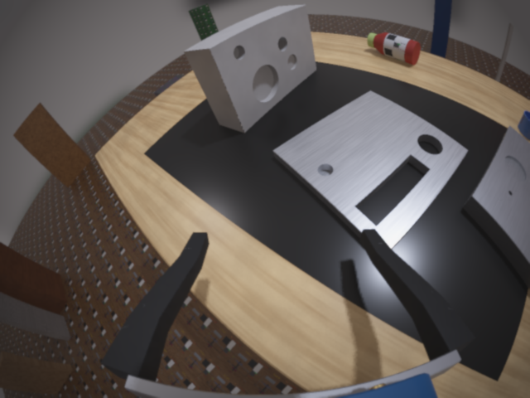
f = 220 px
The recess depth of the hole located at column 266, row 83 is 1 centimeter.
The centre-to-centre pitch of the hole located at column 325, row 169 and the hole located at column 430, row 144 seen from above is 12 centimeters.
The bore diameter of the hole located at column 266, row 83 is 5 centimeters.
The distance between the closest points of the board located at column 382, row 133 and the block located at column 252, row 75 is 6 centimeters.
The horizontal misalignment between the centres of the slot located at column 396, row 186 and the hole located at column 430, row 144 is 7 centimeters.
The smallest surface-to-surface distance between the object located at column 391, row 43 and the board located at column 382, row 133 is 15 centimeters.
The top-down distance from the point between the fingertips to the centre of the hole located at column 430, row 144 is 18 centimeters.
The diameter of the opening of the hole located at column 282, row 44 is 2 centimeters.
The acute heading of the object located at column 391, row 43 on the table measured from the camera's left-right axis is 51°.
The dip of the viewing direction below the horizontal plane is 54°.
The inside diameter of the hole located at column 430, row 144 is 3 centimeters.
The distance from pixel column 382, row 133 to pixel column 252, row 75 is 16 centimeters.
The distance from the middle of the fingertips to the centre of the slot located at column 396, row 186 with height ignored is 10 centimeters.
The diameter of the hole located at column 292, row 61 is 2 centimeters.
